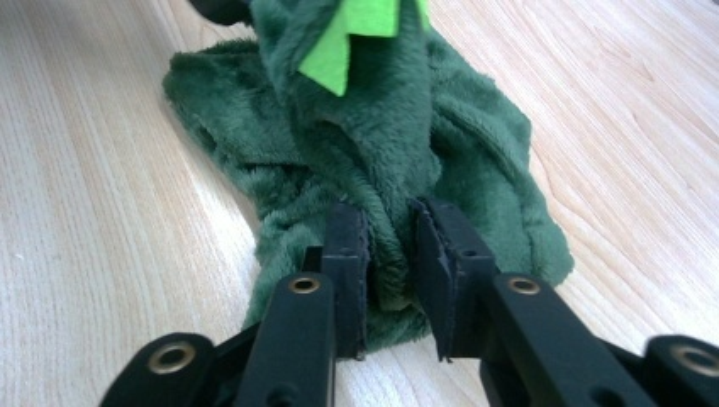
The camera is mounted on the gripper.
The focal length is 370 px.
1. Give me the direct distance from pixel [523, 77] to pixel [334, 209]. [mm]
204 mm.
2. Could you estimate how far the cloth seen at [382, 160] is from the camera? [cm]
9.3 cm.
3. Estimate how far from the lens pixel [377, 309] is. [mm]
97 mm.
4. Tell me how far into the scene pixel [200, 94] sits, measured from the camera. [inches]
5.8 in.
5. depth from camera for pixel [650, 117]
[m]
0.251 m.
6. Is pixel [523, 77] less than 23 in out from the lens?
Yes.
